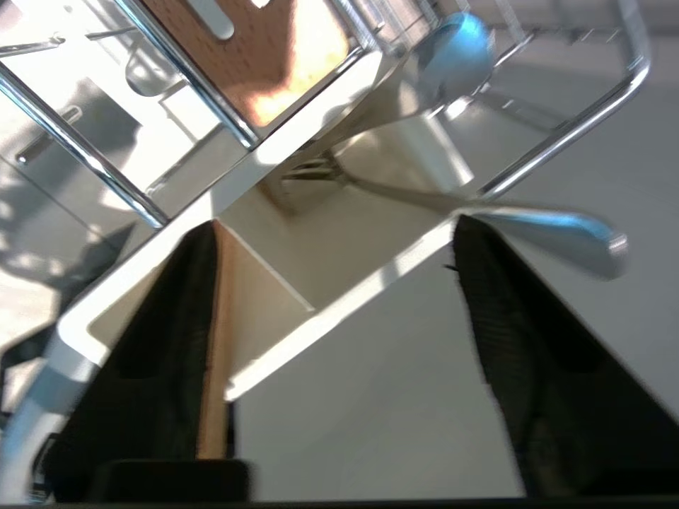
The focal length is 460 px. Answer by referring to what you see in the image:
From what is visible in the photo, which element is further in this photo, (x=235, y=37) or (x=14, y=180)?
(x=14, y=180)

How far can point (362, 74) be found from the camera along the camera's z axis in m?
0.153

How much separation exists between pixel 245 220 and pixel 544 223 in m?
0.115

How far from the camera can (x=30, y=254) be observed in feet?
2.340

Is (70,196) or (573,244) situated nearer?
(573,244)

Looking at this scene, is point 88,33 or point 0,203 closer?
point 88,33

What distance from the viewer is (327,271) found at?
206 mm

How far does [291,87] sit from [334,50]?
0.060 feet

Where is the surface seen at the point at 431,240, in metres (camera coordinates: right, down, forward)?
(0.036, -0.005, 0.189)

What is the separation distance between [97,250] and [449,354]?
0.693 metres

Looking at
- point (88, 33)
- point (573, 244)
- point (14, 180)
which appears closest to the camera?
point (573, 244)

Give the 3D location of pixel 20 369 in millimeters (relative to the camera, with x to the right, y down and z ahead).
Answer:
(-422, 152, 569)

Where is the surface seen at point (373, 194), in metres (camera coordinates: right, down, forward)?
(0.016, -0.029, 0.226)

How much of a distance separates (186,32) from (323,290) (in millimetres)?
110

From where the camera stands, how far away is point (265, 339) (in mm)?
199

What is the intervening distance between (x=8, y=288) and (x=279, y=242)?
2.428 ft

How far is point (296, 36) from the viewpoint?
14.8 centimetres

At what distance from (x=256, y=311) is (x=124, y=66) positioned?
129mm

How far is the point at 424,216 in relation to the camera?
0.632 ft

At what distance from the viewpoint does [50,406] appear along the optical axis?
559mm

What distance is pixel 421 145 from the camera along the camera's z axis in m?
0.169

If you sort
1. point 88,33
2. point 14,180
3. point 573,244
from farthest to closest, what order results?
point 14,180
point 88,33
point 573,244

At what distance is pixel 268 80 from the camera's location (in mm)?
151
